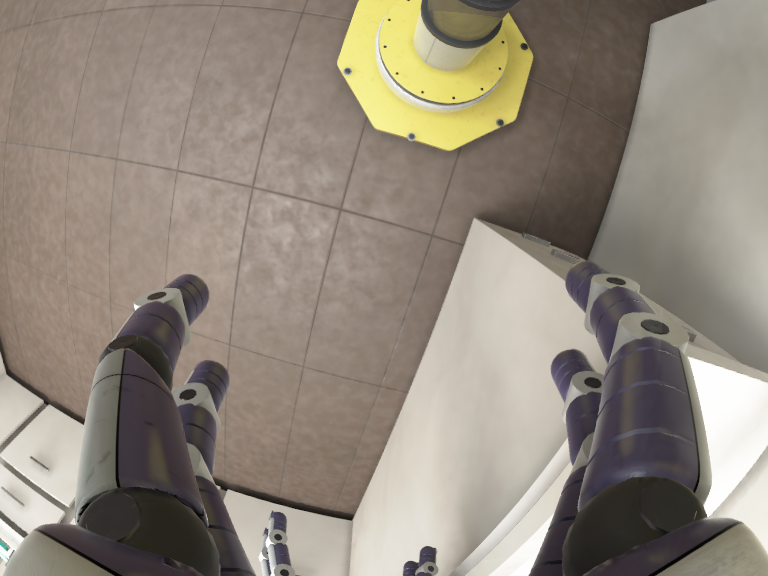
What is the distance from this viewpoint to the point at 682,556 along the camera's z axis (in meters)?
0.03

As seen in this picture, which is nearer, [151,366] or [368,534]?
[151,366]

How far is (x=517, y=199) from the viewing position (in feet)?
3.52

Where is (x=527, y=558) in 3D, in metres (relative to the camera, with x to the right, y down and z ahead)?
(0.157, 0.296, 0.287)

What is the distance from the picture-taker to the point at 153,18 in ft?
2.71

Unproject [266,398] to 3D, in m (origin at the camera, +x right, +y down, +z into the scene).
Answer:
(-0.478, 0.450, 1.345)

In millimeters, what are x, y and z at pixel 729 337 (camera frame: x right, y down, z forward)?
(744, 107, 502)

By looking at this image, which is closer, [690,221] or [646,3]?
[690,221]

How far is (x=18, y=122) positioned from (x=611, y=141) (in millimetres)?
2537

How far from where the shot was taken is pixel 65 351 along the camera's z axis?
1.30 m

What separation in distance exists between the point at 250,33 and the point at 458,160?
2.620 feet

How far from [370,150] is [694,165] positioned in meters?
0.96

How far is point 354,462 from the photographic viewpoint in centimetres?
146.8

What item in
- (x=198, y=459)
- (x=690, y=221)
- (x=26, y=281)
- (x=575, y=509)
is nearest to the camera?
(x=575, y=509)

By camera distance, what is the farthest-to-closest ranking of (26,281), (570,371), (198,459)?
(26,281) > (570,371) > (198,459)

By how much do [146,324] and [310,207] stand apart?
1.01m

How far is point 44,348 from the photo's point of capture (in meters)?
1.30

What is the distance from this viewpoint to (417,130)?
37.91 inches

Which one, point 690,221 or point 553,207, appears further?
point 553,207

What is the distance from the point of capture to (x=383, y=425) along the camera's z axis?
138.7 cm

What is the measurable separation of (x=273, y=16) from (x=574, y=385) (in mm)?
1239

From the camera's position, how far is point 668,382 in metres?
0.07

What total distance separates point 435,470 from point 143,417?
0.84 m
